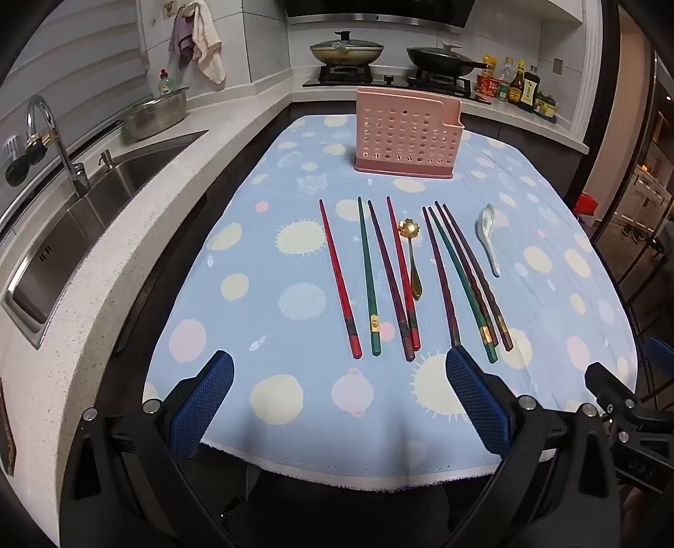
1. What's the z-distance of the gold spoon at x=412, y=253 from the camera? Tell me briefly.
About 30.2 centimeters.
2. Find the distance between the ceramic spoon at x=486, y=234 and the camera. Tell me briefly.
The depth is 32.0 centimeters.
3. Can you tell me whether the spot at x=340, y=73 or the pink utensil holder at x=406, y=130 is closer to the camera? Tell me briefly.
It's the pink utensil holder at x=406, y=130.
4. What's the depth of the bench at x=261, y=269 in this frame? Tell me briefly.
Roughly 28.9 centimeters from the viewpoint.
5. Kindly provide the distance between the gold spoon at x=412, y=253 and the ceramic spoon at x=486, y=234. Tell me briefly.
Close to 12.5 centimeters.
